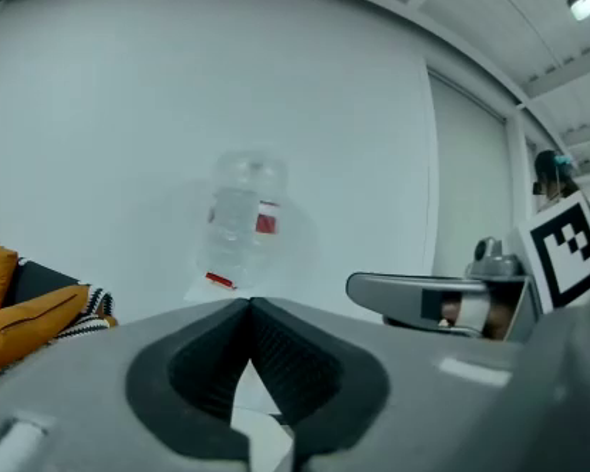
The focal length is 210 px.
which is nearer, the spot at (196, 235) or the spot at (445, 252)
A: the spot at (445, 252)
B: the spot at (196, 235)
B
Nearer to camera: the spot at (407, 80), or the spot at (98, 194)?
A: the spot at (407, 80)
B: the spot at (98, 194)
B
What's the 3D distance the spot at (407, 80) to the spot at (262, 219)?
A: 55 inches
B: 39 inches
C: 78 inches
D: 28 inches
A
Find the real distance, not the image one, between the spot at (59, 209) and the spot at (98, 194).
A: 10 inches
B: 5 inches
A
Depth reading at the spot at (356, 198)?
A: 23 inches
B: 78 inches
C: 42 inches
C
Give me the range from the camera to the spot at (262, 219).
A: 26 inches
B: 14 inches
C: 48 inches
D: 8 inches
A
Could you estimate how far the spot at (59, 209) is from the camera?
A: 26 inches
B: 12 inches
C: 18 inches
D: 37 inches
A
